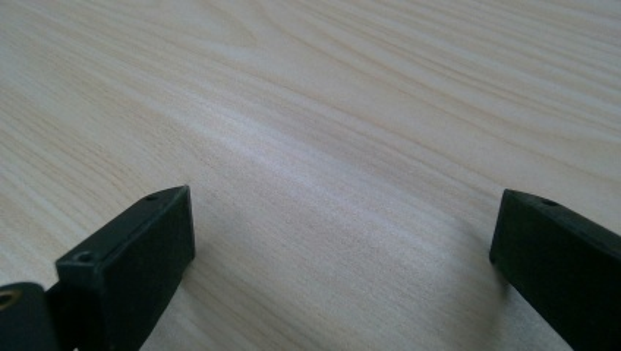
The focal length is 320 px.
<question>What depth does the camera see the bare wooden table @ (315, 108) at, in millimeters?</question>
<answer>Around 124 mm</answer>
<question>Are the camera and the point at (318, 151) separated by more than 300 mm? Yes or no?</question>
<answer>No</answer>
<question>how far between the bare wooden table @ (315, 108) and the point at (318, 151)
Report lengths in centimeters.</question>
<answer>Around 1.9 cm</answer>
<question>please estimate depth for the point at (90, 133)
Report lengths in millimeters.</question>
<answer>Around 119 mm</answer>
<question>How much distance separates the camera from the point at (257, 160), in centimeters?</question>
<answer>Around 11.4 cm</answer>
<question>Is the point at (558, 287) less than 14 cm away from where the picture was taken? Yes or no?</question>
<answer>Yes</answer>
